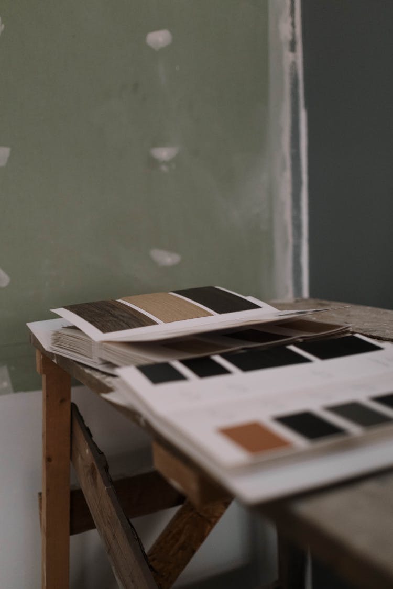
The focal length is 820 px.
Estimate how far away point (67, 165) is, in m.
1.07
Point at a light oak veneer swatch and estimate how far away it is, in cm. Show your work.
Pixel: (167, 307)
Opposite edges: (121, 297), (211, 315)
Size in the image = sqrt((211 - 121)**2 + (315 - 297)**2) = 92 px
Real size ~ 9.3 cm
Distance from the camera = focal length * real size / size in the image = 820 * 9.3 / 92 = 82.9 cm
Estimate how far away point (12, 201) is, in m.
1.04
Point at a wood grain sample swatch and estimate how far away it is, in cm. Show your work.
Pixel: (110, 315)
Opposite edges: (64, 307), (157, 324)
Size in the image = sqrt((157 - 64)**2 + (324 - 307)**2) = 95 px
Real size ~ 9.2 cm
Distance from the camera = focal length * real size / size in the image = 820 * 9.2 / 95 = 79.4 cm
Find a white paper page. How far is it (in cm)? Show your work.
Pixel: (185, 324)
Opposite edges: (53, 312), (329, 310)
Size in the image = sqrt((329 - 53)**2 + (312 - 310)**2) = 276 px
Real size ~ 25.6 cm
Distance from the camera = focal length * real size / size in the image = 820 * 25.6 / 276 = 76.1 cm
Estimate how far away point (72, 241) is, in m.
1.09
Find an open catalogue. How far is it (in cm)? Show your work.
Pixel: (171, 326)
Opposite edges: (34, 334), (346, 326)
Size in the image = sqrt((346 - 34)**2 + (334 - 326)**2) = 312 px
Real size ~ 29.4 cm
Distance from the camera = focal length * real size / size in the image = 820 * 29.4 / 312 = 77.3 cm
